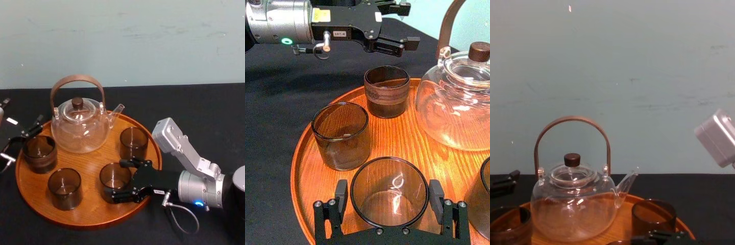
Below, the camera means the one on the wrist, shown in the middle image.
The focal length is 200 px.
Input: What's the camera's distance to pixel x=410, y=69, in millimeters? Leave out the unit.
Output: 455
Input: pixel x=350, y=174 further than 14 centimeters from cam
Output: yes
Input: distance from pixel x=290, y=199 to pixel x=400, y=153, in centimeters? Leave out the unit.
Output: 14.5
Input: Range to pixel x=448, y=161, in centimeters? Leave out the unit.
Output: 25.4
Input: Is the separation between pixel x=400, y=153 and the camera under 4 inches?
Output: no
